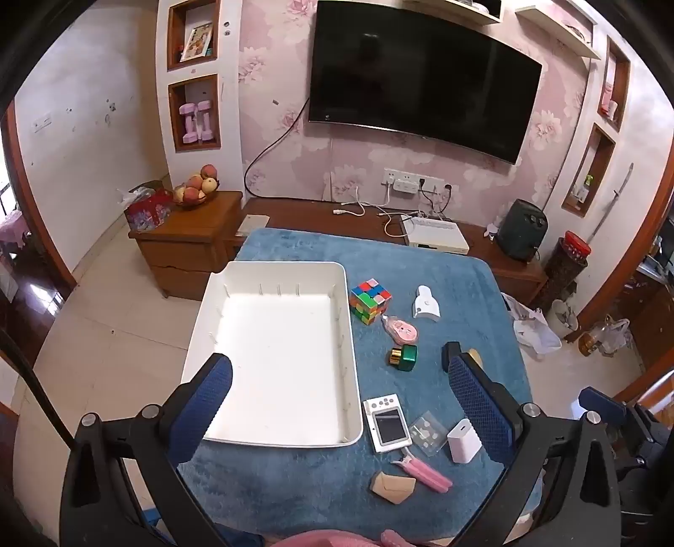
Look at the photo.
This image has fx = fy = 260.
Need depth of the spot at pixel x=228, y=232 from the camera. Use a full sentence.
From the lens, the spot at pixel x=228, y=232 is about 44.4 in away.

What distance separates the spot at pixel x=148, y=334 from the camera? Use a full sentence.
The spot at pixel x=148, y=334 sits 43.3 in from the camera.

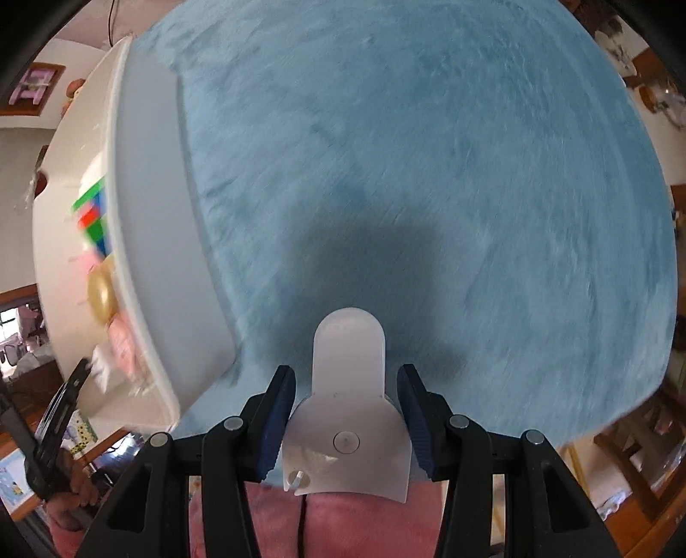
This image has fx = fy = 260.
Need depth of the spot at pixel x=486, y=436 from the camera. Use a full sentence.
From the lens, the spot at pixel x=486, y=436 is about 2.5 in away.

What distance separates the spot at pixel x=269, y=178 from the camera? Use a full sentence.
The spot at pixel x=269, y=178 sits 6.1 in from the camera.

